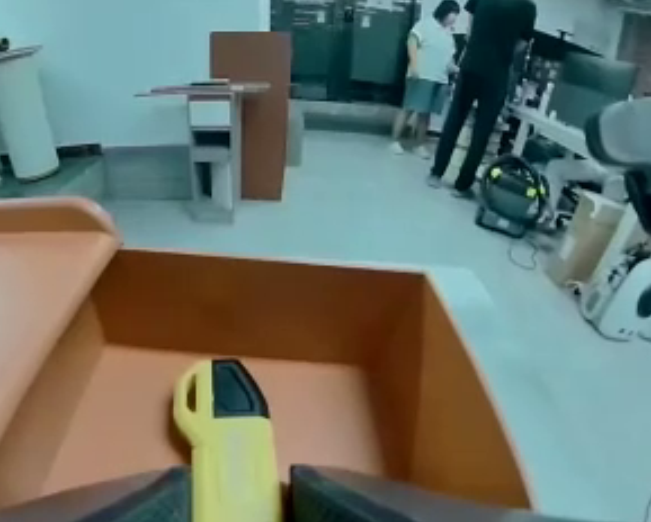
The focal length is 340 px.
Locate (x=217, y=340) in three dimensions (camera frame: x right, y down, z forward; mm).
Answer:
(-38, 29, 116)

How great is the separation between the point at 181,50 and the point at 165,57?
10.6cm

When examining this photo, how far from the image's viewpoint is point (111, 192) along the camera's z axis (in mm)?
2082

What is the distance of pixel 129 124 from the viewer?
6.334ft

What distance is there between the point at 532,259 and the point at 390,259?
3.358 ft

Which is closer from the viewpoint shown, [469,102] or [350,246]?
[350,246]

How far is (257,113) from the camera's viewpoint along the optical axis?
1.98 meters

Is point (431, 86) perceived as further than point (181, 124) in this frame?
Yes

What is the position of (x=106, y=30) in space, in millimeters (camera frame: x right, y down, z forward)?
(-1220, -1463, 1602)

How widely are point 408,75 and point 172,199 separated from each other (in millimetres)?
2636

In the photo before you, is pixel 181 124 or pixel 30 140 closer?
pixel 30 140

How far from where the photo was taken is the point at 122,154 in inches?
78.05

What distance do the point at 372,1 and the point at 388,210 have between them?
3360 millimetres

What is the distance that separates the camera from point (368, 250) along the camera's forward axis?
6.247ft

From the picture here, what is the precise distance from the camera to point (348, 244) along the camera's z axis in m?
1.94

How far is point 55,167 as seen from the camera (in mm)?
1683

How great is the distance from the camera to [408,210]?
96.01 inches
